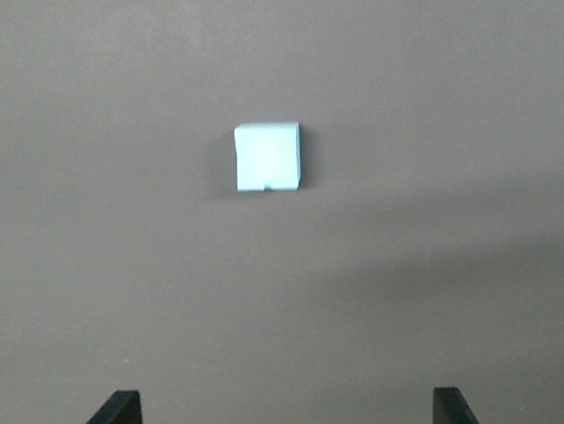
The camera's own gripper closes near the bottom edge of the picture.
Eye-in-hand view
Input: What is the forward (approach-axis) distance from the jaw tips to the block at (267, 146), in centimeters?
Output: Approximately 32.9 cm.
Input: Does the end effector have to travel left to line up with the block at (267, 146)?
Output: Yes
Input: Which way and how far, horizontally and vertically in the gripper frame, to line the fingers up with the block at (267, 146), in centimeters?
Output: Left by 4.2 cm, up by 11.7 cm.
